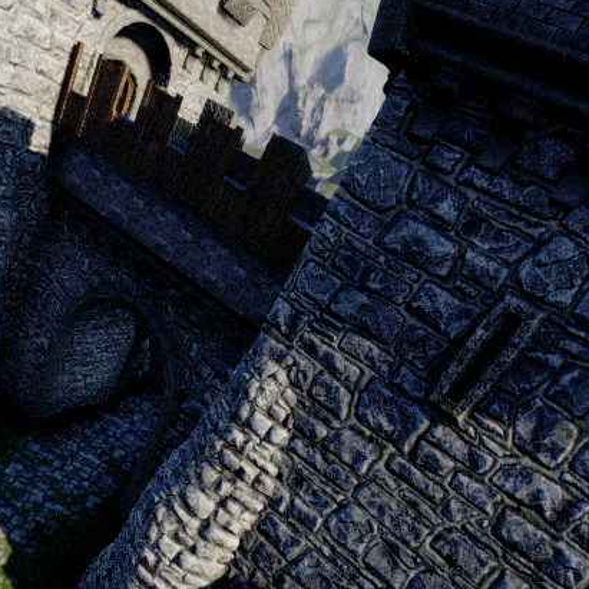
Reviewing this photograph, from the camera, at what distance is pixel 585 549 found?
615 cm

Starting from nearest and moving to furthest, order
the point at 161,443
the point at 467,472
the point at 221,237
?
the point at 467,472, the point at 221,237, the point at 161,443

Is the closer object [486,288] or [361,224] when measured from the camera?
[486,288]

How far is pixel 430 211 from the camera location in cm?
701

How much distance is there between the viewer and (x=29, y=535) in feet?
38.2

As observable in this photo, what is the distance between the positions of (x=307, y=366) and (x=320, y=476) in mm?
1941

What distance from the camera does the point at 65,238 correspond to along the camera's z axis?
581 inches

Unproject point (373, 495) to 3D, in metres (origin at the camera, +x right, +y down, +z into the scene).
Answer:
(1.28, 3.33, 7.30)

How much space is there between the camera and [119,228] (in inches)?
514

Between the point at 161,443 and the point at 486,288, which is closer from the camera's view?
the point at 486,288

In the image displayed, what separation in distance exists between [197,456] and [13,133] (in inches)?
424

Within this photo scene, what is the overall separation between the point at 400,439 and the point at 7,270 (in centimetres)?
1392

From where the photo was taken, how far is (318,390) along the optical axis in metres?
7.68

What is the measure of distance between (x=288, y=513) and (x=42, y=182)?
1267 cm

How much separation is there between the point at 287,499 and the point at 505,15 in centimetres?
760

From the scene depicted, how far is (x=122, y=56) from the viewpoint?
616 inches

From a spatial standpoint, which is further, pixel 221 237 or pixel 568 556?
pixel 221 237

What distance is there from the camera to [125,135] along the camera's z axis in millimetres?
12653

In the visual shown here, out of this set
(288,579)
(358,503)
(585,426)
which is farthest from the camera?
(288,579)

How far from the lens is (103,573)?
30.6ft

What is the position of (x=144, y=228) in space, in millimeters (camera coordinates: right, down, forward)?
(-4229, -1740, 12752)

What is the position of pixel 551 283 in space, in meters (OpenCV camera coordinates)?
(3.27, -0.07, 6.41)

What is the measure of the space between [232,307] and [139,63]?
1007cm
